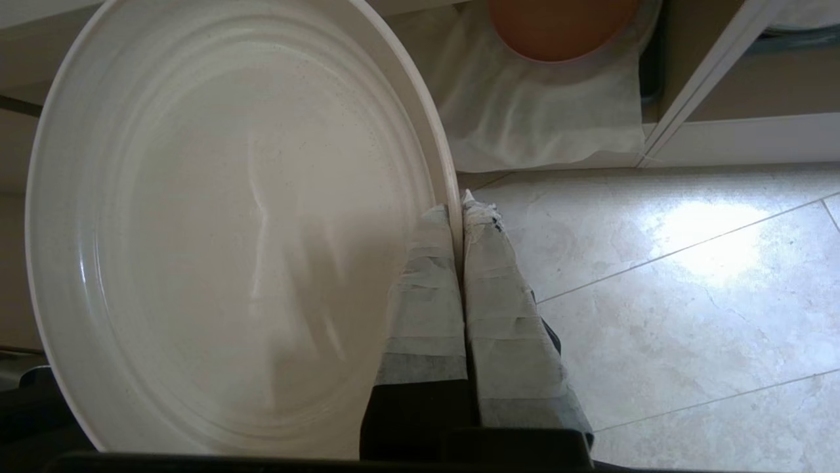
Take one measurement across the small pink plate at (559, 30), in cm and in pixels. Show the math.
Physical size ~ 16.1 cm
Endpoints: (495, 30), (620, 30)
Size in pixels = 620 - 495 = 125 px
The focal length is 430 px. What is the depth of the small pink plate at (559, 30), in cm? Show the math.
Depth = focal length * physical size / size in pixels = 430 * 16.1 / 125 = 55.4 cm
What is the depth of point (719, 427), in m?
0.913
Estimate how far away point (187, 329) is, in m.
0.185
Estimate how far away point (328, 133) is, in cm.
16.1
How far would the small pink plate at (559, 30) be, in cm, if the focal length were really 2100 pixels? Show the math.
Depth = focal length * physical size / size in pixels = 2100 * 16.1 / 125 = 270.5 cm
